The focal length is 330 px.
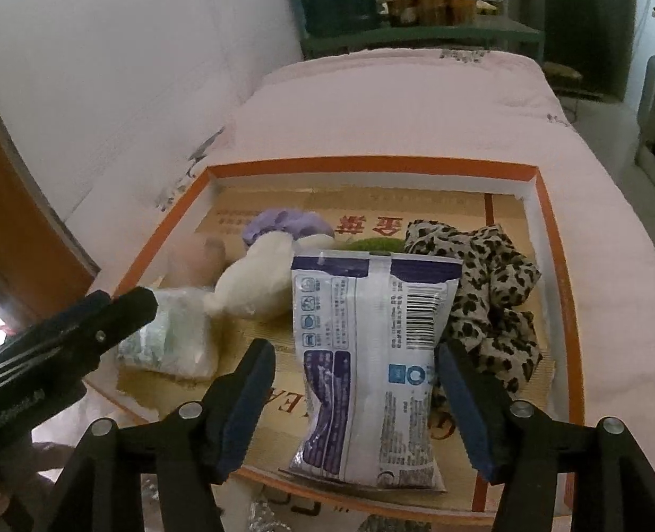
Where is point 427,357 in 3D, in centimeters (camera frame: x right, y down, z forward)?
(3.9, 3.7, 12.2)

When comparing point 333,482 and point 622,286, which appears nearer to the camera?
point 333,482

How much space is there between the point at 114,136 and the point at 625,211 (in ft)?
1.777

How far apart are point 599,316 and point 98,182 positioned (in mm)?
470

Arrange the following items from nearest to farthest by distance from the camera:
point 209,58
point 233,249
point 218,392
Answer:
point 218,392 < point 233,249 < point 209,58

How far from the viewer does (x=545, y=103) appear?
33.4 cm

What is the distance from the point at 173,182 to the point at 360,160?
262mm

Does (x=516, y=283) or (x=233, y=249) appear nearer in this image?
(x=516, y=283)

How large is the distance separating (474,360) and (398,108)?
1.115ft

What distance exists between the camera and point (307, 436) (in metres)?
0.137

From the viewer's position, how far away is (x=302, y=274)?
15.2cm

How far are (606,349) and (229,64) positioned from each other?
0.696 meters

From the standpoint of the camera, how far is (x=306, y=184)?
279 mm

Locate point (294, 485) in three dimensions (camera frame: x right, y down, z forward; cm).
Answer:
(-1.7, 9.8, 12.3)

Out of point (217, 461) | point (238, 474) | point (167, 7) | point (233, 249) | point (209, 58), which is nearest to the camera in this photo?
point (217, 461)

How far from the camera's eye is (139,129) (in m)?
0.350

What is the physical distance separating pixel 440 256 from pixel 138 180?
1.248 feet

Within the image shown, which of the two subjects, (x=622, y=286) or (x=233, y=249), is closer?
(x=622, y=286)

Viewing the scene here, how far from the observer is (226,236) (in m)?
0.268

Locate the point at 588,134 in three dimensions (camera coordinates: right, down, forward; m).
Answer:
(1.287, -0.664, 1.150)

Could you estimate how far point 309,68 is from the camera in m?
0.547

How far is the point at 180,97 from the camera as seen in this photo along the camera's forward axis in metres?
0.419

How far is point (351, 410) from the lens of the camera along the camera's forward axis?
13.0 cm
